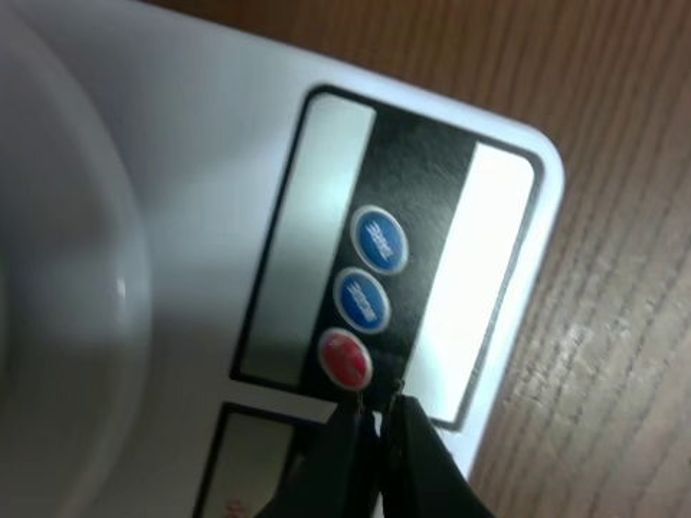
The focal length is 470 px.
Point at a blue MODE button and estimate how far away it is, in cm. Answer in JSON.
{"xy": [360, 300], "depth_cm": 10.7}
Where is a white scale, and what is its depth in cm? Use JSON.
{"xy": [179, 156], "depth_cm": 10.0}
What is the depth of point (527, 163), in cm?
10.7
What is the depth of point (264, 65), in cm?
9.9
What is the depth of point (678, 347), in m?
0.126
